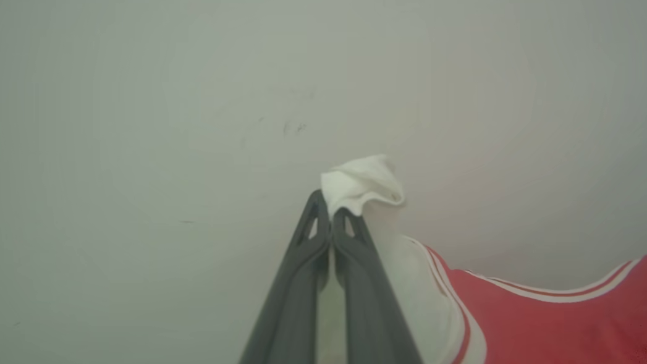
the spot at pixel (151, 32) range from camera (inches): 10
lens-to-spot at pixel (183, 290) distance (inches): 14
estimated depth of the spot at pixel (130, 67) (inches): 10
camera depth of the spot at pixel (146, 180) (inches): 12
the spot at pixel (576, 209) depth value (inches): 13
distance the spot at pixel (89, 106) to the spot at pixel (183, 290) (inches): 8
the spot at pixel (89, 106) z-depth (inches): 11
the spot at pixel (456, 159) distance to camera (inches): 12
